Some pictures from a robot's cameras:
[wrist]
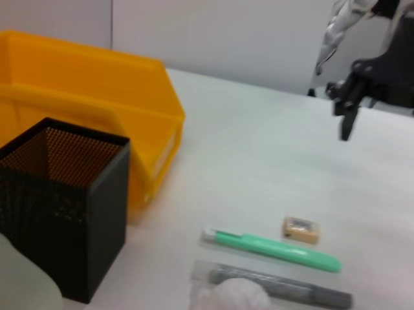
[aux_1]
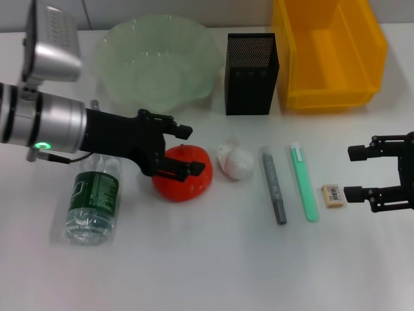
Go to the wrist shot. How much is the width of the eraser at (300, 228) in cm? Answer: 2.3
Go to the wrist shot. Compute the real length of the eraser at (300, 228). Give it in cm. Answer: 3.5
